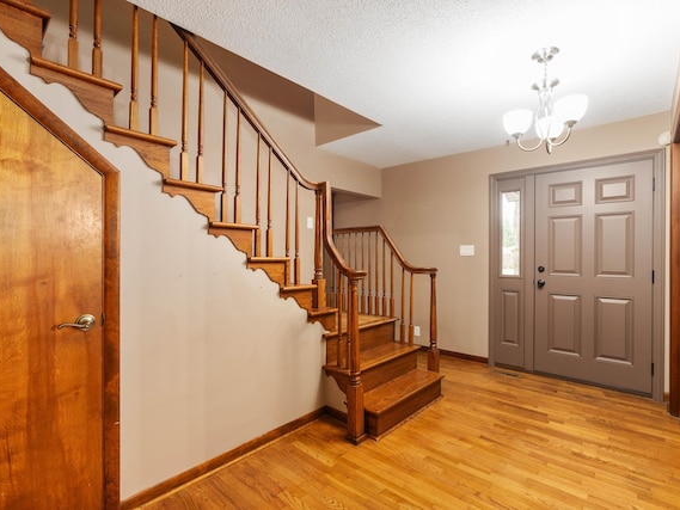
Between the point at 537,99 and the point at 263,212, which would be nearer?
the point at 537,99

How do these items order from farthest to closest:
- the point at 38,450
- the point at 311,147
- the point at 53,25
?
the point at 311,147 > the point at 53,25 > the point at 38,450

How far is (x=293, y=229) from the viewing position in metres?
3.78

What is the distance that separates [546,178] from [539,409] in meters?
2.13

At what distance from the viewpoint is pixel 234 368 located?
211 centimetres

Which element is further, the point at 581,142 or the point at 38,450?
the point at 581,142

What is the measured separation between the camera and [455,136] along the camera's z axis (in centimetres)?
336

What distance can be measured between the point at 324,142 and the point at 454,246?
1.87 metres

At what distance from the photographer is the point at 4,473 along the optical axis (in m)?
1.43

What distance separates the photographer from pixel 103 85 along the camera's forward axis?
1.64 metres

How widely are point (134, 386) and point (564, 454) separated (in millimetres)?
2460

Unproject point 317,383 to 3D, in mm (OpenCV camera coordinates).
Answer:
(-162, 955, 2575)

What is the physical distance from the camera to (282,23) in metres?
1.83

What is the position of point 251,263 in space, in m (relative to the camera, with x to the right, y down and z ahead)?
(-0.55, 0.05, 2.20)

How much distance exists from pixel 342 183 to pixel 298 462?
2919 mm

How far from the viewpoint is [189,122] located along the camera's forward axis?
9.55 ft

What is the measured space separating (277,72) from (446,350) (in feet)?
11.0

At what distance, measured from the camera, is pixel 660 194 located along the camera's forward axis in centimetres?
275

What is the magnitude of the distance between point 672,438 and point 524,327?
1421 mm

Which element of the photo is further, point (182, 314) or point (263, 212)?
point (263, 212)

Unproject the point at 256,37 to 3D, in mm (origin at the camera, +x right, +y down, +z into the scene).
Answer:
(-462, -1213, 1957)

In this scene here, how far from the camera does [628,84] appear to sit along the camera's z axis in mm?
2294

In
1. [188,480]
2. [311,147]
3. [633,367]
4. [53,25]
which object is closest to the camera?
[188,480]
